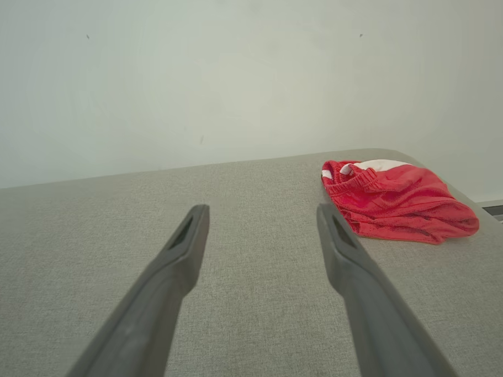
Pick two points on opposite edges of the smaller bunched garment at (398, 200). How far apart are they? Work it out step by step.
Real size ≈ 15.1 cm
Opposite edges: (328, 194), (469, 207)
Apparent size = √((469 − 328)² + (207 − 194)²) = 142 px
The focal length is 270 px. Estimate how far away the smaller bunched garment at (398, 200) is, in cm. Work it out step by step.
Depth = focal length × real size ÷ apparent size = 270 × 15.1 ÷ 142 = 28.7 cm
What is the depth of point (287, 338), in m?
0.220
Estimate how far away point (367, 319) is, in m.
0.066
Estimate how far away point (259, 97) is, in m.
0.604
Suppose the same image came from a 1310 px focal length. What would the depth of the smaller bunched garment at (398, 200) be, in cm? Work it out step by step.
Depth = focal length × real size ÷ apparent size = 1310 × 15.1 ÷ 142 = 139.3 cm
